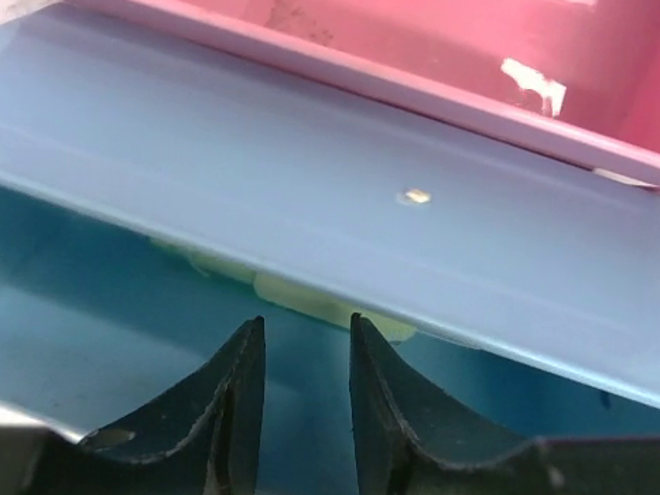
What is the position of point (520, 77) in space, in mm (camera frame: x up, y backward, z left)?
(51, -168, -57)

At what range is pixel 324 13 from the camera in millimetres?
169

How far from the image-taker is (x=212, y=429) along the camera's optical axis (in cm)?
7.7

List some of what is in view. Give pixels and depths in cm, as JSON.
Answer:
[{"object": "pink bin", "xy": [417, 4], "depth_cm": 16.7}]

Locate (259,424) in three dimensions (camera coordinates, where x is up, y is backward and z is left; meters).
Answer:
(-0.041, -0.126, 0.016)

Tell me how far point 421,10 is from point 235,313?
108 mm

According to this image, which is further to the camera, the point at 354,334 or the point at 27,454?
the point at 354,334

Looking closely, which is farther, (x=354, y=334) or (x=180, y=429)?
(x=354, y=334)

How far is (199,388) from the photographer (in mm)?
95

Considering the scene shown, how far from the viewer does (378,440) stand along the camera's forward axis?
8.3 cm

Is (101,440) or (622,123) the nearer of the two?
(101,440)

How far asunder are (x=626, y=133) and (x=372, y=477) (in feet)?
0.435

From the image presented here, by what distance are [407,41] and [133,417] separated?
13.4cm

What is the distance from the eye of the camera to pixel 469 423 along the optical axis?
0.080 meters

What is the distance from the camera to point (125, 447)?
68 millimetres

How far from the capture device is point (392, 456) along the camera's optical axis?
0.068 m

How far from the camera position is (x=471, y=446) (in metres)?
0.070

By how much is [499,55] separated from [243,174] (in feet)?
0.311
